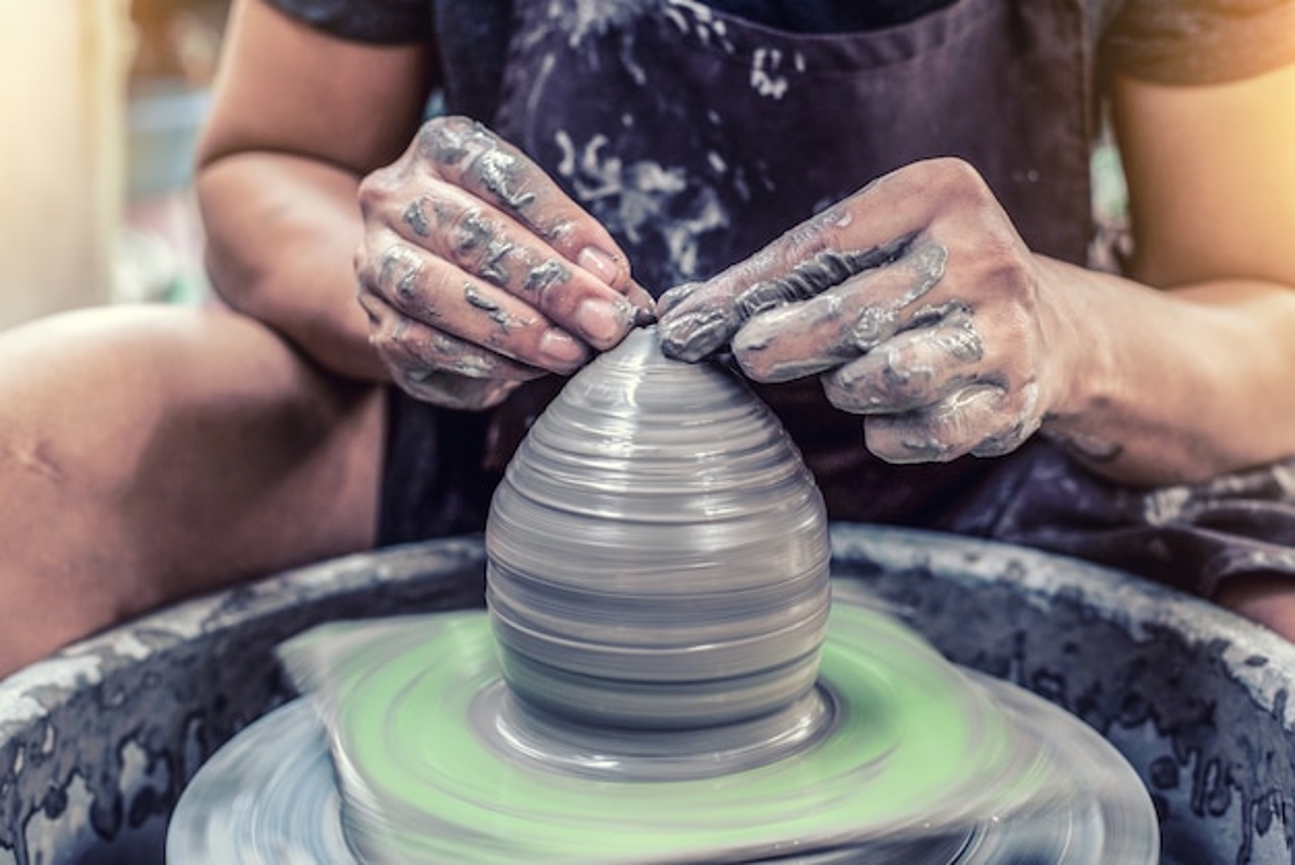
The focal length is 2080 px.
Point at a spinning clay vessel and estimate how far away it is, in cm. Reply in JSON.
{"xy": [656, 553], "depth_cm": 69.6}
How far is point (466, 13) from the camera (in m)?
0.982
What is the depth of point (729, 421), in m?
0.720
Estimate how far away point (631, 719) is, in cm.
70.7
